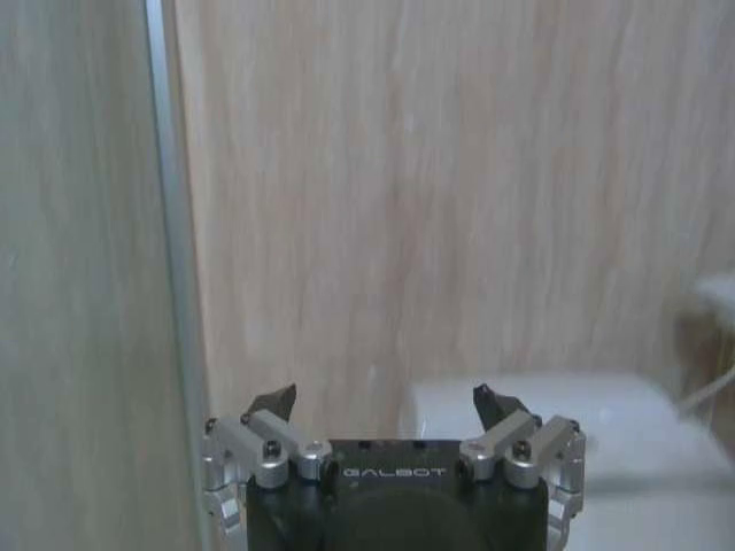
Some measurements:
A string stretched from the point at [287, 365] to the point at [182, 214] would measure 285 mm.
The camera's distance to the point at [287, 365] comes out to 731 mm.
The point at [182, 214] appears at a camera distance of 671 mm.
